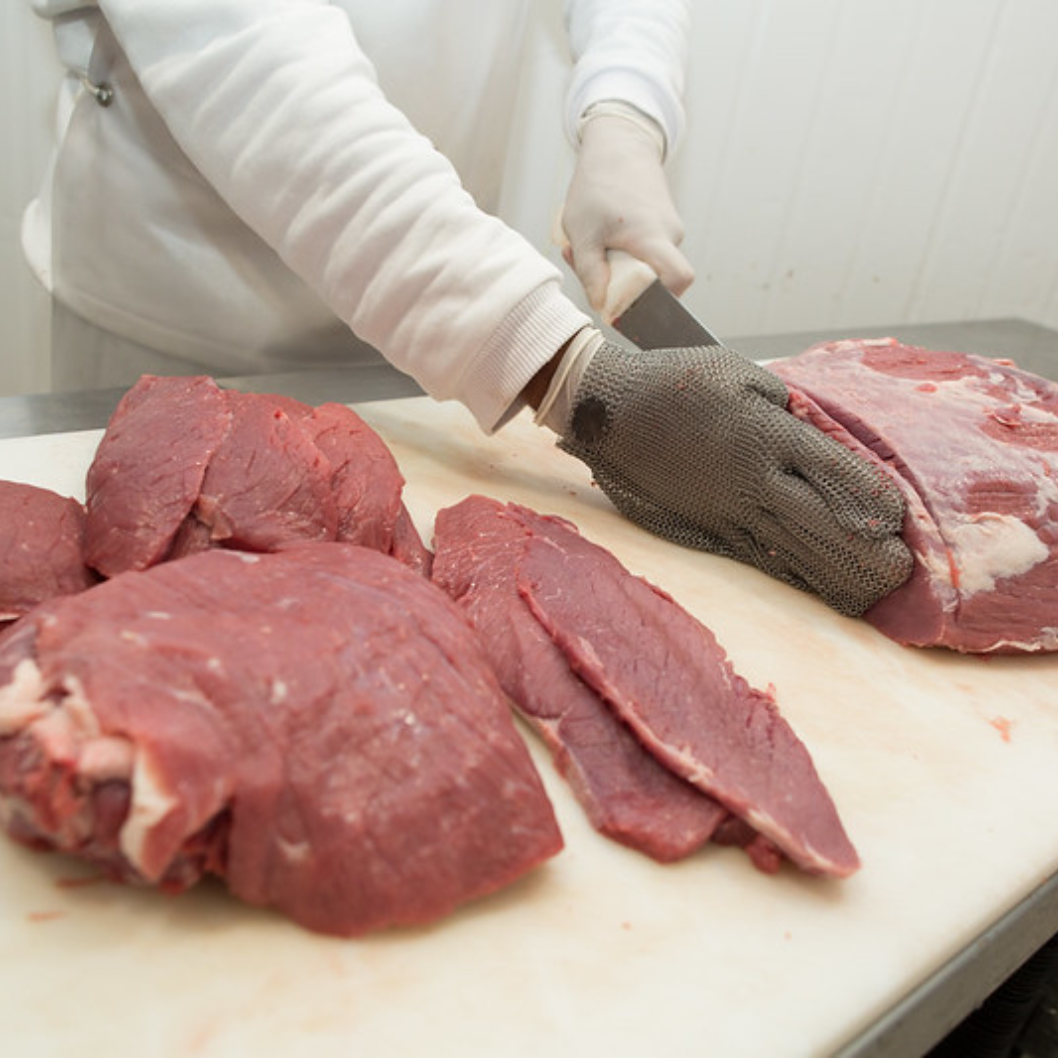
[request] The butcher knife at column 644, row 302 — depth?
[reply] 76.7 cm
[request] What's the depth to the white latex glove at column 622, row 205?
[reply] 81.8 cm
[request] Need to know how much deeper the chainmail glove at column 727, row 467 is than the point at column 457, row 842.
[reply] 22.7 cm
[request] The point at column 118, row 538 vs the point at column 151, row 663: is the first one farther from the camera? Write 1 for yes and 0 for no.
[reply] 1
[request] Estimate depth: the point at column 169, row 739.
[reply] 41.8 cm
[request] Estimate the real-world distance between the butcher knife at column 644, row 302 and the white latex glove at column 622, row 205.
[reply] 8.8 cm
